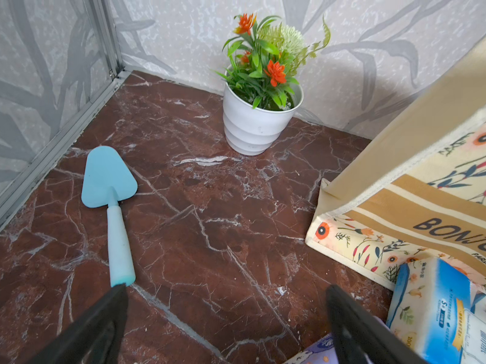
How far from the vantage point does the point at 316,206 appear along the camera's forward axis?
0.374 meters

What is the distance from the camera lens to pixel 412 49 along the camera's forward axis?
40.2 centimetres

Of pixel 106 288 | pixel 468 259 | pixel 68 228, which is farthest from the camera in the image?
pixel 468 259

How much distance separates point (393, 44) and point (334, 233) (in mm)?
349

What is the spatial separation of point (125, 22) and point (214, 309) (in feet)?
1.761

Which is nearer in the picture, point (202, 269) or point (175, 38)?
point (202, 269)

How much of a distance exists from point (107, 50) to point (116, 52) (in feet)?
0.064

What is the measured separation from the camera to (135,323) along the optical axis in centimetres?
22.5

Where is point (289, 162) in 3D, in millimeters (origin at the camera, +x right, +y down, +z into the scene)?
(90, -36, 413)

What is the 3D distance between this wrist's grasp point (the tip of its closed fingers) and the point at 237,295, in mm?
194

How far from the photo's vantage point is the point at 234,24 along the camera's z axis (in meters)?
0.398

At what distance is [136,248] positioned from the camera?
0.264 meters

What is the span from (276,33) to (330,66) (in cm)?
22.2

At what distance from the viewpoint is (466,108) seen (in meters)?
0.167

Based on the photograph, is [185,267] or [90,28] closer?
[185,267]

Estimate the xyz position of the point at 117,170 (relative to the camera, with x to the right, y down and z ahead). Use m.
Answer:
(-0.192, -0.016, 0.298)

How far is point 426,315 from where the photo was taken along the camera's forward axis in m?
0.250

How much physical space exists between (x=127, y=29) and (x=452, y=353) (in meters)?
0.692

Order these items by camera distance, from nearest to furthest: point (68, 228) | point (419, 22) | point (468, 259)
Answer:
point (68, 228), point (468, 259), point (419, 22)

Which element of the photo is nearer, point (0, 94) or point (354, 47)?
point (0, 94)

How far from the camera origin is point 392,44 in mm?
400

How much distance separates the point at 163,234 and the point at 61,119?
0.322m

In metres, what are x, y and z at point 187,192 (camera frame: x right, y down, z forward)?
(-0.091, 0.016, 0.325)

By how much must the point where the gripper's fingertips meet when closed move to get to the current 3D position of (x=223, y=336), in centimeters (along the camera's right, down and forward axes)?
(-1.7, 12.2, 14.6)

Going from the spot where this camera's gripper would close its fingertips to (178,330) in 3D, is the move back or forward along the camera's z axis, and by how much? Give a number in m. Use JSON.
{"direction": "forward", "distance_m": 0.138}

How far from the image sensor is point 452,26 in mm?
373

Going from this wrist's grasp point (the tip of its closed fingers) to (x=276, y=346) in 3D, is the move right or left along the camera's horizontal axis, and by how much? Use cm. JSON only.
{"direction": "right", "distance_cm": 4.7}
